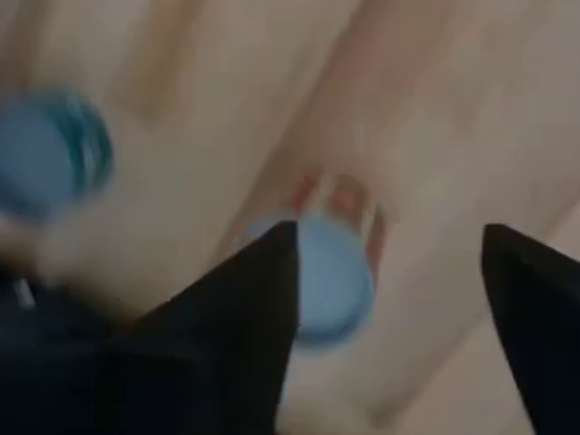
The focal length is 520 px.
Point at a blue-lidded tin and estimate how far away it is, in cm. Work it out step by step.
Location: (39, 156)
Edge pixels: (22, 95), (55, 214)
Span in the image = sqrt((55 - 22)^2 + (214 - 95)^2) = 123 px
Physical span ≈ 6.1 cm
Depth = focal length * physical span / span in the image = 520 * 6.1 / 123 = 25.8 cm
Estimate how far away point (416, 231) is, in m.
0.276
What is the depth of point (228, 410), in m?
0.061
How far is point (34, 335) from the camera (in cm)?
28.0
